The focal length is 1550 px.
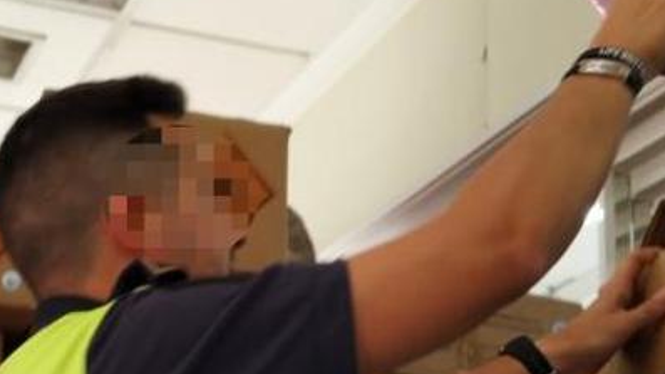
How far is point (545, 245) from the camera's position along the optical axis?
1203 millimetres

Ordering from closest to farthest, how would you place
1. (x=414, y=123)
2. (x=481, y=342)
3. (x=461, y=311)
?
1. (x=461, y=311)
2. (x=481, y=342)
3. (x=414, y=123)

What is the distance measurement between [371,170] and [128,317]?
2.70m

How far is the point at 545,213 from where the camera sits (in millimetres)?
1209

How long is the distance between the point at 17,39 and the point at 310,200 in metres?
0.91

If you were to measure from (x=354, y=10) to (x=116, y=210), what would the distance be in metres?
2.52

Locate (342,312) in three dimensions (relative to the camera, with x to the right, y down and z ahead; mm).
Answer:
(7, 90, 1108)

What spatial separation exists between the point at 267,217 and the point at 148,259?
73 centimetres

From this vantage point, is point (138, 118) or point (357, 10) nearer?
point (138, 118)

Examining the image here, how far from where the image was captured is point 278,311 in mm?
1107

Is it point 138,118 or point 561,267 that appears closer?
point 138,118

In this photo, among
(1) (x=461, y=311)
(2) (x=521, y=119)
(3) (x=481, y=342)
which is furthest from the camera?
(2) (x=521, y=119)

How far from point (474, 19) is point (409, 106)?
0.37 meters

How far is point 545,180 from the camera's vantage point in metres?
1.22

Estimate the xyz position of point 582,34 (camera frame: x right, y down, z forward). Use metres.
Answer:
(0.44, -0.27, 2.84)

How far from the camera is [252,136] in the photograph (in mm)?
2022

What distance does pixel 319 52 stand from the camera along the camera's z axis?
13.1 feet

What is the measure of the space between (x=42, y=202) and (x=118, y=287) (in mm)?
115

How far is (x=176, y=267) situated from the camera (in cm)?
127

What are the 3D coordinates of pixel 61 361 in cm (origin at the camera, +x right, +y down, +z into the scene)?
(-21, 13, 118)

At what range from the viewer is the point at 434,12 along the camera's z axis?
354cm

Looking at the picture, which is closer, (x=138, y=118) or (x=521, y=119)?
(x=138, y=118)

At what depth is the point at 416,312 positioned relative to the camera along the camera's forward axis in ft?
3.71
